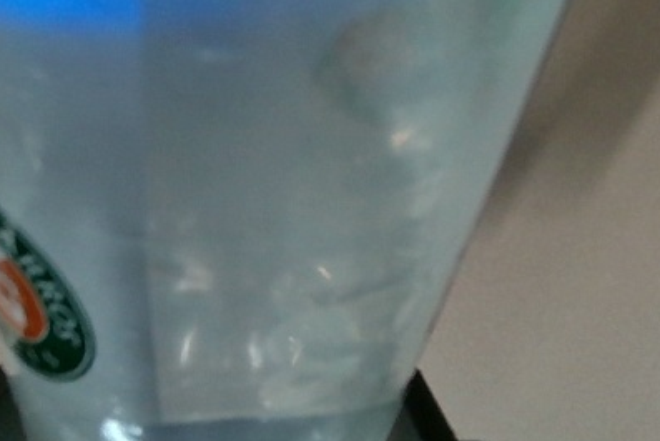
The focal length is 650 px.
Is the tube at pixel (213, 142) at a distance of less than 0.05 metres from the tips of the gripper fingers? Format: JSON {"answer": false}
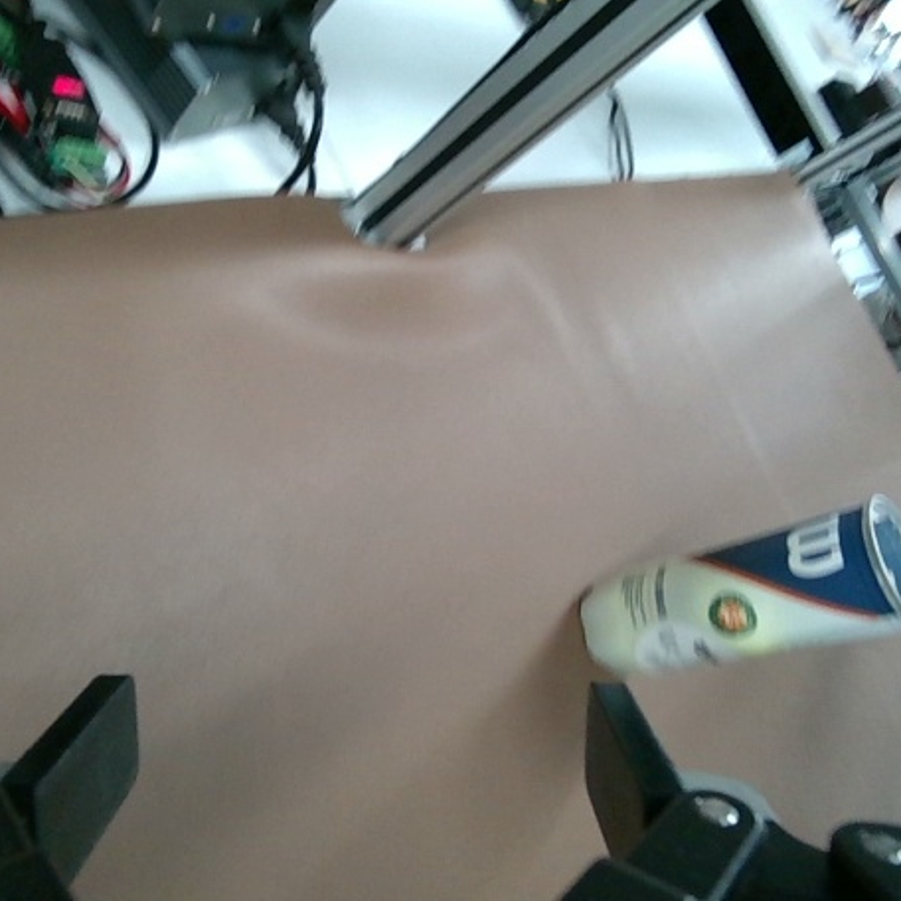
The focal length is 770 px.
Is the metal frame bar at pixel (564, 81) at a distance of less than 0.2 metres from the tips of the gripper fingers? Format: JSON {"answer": false}
